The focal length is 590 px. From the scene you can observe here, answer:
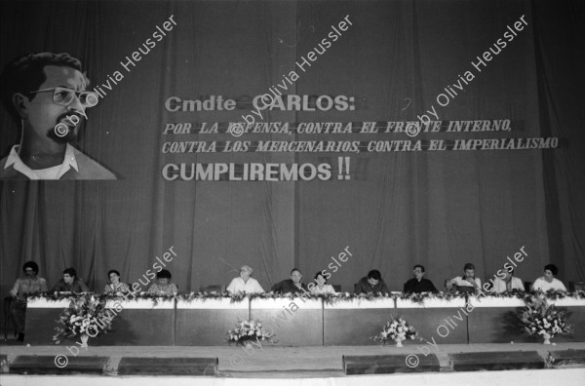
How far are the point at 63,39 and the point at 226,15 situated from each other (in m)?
2.86

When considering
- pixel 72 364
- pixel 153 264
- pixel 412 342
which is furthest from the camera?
pixel 153 264

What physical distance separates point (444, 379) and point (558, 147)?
6.94 m

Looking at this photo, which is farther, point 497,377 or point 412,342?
point 412,342

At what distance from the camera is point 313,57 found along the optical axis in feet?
32.9

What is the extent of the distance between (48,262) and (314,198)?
4485mm

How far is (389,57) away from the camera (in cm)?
1006

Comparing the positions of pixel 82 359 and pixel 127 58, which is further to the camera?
pixel 127 58

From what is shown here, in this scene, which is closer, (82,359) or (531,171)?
(82,359)

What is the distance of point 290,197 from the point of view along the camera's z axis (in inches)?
382

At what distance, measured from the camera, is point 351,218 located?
9.68 m

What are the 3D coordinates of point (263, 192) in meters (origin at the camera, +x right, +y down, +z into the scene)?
(-0.48, -0.01, 9.73)

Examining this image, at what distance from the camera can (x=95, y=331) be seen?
6.67 meters

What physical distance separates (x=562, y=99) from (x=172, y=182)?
22.0ft

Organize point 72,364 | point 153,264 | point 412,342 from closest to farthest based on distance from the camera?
point 72,364, point 412,342, point 153,264

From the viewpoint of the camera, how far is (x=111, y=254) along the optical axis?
966 cm

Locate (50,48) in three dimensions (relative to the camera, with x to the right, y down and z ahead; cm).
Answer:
(-419, -250, 1018)

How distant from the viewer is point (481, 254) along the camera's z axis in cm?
952

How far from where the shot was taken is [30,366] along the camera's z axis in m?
4.18

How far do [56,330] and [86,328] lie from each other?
0.51m

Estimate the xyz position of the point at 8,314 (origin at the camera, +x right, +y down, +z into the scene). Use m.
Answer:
(-3.96, 1.69, 8.20)

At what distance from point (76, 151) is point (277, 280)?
401 cm

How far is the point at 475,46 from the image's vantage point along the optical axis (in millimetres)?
10039
